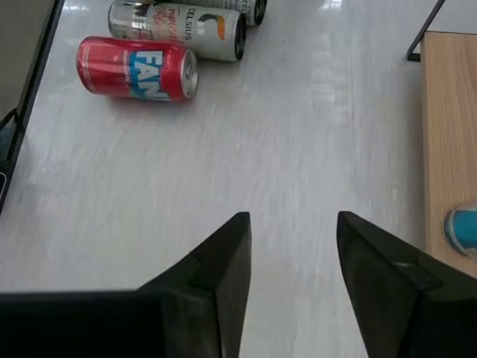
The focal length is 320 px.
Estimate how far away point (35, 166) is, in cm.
38.8
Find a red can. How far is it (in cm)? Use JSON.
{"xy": [144, 70], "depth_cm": 34.0}
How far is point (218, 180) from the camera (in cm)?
38.2
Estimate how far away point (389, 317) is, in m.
0.075
